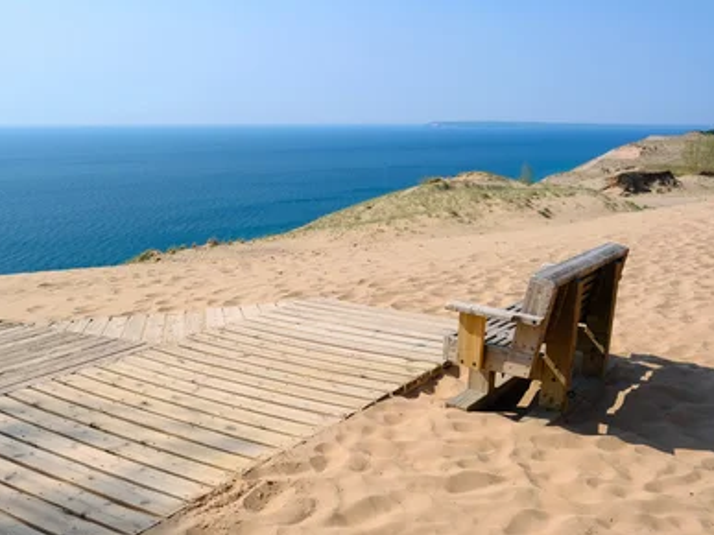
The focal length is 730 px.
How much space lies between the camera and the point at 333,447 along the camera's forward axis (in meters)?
4.30

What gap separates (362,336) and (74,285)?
18.6 feet

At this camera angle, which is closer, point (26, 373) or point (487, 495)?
point (487, 495)

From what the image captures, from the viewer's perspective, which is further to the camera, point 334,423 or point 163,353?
point 163,353

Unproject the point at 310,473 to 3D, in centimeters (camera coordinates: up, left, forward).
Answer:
(-115, 26, 399)

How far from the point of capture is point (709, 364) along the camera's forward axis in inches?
238

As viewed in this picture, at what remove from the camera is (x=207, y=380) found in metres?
5.39

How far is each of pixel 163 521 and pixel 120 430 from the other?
3.85 feet

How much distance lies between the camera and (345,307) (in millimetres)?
7536

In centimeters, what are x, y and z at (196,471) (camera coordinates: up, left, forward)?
(-113, 89, 393)

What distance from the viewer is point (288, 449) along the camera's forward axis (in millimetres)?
4247

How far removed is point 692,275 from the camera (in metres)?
9.00

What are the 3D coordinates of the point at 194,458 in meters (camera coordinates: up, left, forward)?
(-1.10, 0.93, 4.09)

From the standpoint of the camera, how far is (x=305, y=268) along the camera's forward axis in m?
11.0

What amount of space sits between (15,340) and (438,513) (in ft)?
15.2

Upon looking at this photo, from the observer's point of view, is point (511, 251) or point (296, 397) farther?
point (511, 251)

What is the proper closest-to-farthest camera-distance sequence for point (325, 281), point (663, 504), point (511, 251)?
point (663, 504) < point (325, 281) < point (511, 251)

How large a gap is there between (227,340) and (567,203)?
2032 cm

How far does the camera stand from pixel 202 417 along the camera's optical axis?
4.67 metres

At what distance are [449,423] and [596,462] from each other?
0.92 meters

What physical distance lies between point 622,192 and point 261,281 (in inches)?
1057

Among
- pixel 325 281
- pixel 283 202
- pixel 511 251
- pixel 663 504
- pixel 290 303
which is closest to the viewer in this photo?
pixel 663 504

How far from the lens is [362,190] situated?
72359 mm
